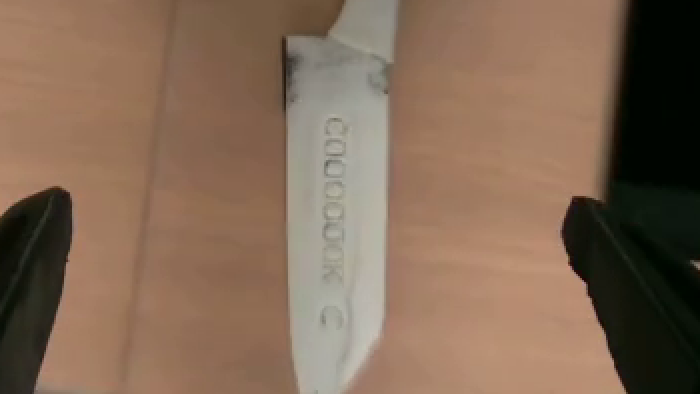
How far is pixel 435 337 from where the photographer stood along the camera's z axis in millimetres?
289

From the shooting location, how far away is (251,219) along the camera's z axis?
28.8 centimetres

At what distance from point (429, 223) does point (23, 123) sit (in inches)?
7.45

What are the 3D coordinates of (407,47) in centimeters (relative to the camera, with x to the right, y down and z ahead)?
(2.5, -6.7, 30.2)

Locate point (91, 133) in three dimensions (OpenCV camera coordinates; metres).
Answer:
(-0.118, -0.029, 0.286)

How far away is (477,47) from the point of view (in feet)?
1.001

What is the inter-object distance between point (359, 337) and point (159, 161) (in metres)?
0.118

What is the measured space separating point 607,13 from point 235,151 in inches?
7.08

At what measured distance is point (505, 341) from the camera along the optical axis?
11.51 inches

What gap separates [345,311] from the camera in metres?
0.276

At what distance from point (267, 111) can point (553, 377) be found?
0.173 m

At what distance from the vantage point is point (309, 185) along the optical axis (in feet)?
0.921

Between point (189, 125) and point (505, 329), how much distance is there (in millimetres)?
167

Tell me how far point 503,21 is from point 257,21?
11.1cm

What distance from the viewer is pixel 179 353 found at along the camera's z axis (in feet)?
0.914

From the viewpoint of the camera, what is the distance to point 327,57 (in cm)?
28.8

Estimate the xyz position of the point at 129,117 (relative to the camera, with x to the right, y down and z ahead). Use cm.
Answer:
(-10.0, -3.6, 28.8)

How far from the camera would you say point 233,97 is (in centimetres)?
29.3
